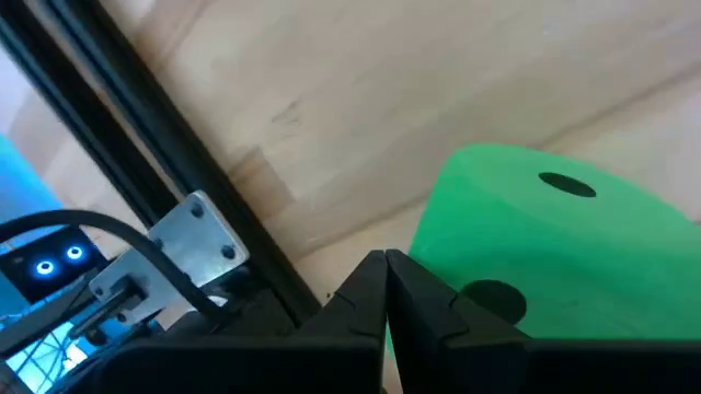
Say the depth of the spot at pixel 152,176. [cm]
~22.5 centimeters.
Need depth of the spot at pixel 668,74 from the camera. [cm]
~12.1 centimeters.
Estimate depth: the spot at pixel 204,128. [cm]
~21.1 centimeters.
What's the depth of the spot at pixel 138,204 in this frame (cm)?
~23.4 centimeters.
